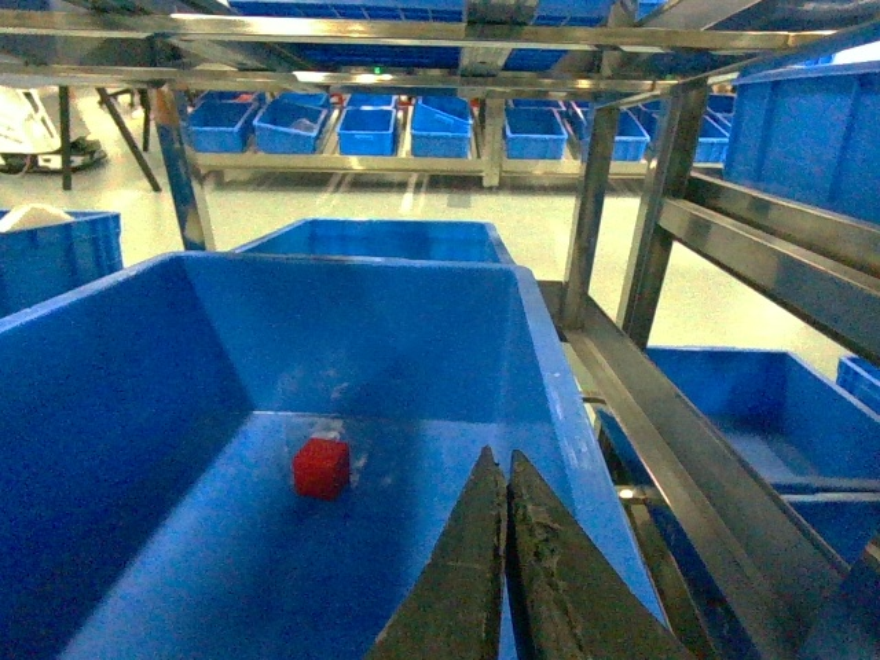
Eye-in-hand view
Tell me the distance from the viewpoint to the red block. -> I'd say 44.9 centimetres.
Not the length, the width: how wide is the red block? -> Close to 4.5 centimetres.
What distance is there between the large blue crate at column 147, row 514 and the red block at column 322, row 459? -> 14.1 centimetres
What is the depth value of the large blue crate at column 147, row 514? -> It's about 43.1 centimetres away.
